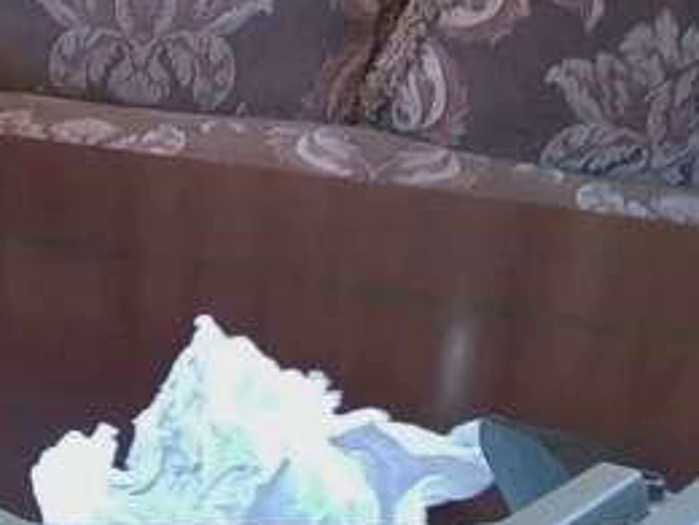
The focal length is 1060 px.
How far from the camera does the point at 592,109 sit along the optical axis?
126.1 cm

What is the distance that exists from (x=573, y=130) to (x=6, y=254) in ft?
3.318

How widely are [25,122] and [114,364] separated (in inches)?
41.33

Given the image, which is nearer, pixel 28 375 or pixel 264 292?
pixel 28 375

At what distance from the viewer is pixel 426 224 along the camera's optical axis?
0.380 m

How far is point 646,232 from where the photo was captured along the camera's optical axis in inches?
15.32

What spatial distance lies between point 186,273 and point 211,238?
0.075 feet

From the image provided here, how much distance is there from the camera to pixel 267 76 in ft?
4.379

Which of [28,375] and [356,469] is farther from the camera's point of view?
[28,375]

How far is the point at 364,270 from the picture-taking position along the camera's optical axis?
13.90 inches

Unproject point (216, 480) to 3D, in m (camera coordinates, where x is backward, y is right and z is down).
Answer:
(-0.246, -0.031, 0.050)

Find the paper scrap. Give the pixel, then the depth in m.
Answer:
(237,448), 0.250 m

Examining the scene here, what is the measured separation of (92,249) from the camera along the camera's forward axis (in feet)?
1.152

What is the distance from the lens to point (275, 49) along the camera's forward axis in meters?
1.325

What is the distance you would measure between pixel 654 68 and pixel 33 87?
76.8 centimetres

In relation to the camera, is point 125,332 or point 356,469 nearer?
point 356,469

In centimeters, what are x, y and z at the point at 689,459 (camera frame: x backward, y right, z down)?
(-28.7, 8.5, 4.9)

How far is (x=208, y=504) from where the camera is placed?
0.242m
